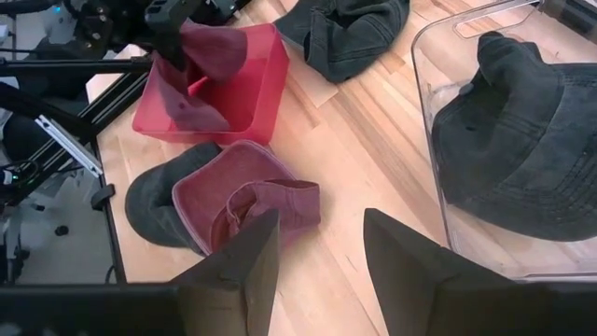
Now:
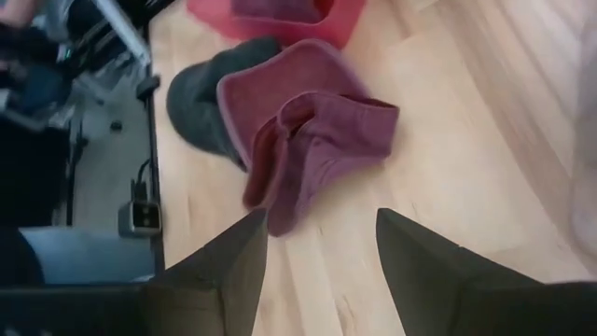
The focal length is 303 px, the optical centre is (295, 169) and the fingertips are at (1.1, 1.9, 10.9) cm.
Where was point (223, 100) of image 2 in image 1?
[178, 201]
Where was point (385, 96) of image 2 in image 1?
[307, 176]
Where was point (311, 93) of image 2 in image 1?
[250, 184]
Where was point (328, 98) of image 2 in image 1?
[264, 186]
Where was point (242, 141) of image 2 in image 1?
[199, 233]
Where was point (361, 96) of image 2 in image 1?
[290, 179]
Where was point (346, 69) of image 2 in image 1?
[274, 160]
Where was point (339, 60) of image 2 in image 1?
[267, 153]
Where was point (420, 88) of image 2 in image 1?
[332, 164]
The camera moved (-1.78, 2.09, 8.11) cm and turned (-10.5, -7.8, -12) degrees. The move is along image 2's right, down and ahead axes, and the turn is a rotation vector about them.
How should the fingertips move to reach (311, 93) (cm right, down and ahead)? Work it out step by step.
Same point in image 1: (250, 184)
Lens distortion: small
Corrected for the turn = (250, 184) rotated by (10.5, 7.8, 12) degrees = (295, 123)
Shift in y = 123 − 93 = 30 px
Pixels from centre = 123 − 169 = -46 px
Depth = (focal length × move down − pixels from centre × move ahead) ÷ shift = (303 × 2.09 − (-46) × 8.11) ÷ 30 = (633.27 − (-373.06)) ÷ 30 = 1006.33 ÷ 30 = 33.5 cm
Right of the camera = (x − centre x) × depth ÷ focal length = (311 − 295) × 33.5 ÷ 303 = 1.8 cm
Down from the camera = (y − centre y) × depth ÷ focal length = (93 − 169) × 33.5 ÷ 303 = -8.4 cm
Offset = (right, down, depth) − fingertips = (1.8, -8.4, 33.5) − (1.1, 1.9, 10.9) = (0.7, -10.3, 22.6) cm
Is that point where the fingertips would close? no
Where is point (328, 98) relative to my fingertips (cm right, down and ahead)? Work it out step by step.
Same point in image 1: (264, 186)
Lens distortion: small
Corrected for the turn = (264, 186) rotated by (10.5, 7.8, 12) degrees = (308, 128)
Shift in y = 128 − 98 = 30 px
Pixels from centre = 128 − 169 = -41 px
Depth = (focal length × move down − pixels from centre × move ahead) ÷ shift = (303 × 2.09 − (-41) × 8.11) ÷ 30 = (633.27 − (-332.51)) ÷ 30 = 965.78 ÷ 30 = 32.2 cm
Right of the camera = (x − centre x) × depth ÷ focal length = (328 − 295) × 32.2 ÷ 303 = 3.5 cm
Down from the camera = (y − centre y) × depth ÷ focal length = (98 − 169) × 32.2 ÷ 303 = -7.5 cm
Offset = (right, down, depth) − fingertips = (3.5, -7.5, 32.2) − (1.1, 1.9, 10.9) = (2.4, -9.4, 21.3) cm
Is that point where the fingertips would close? no
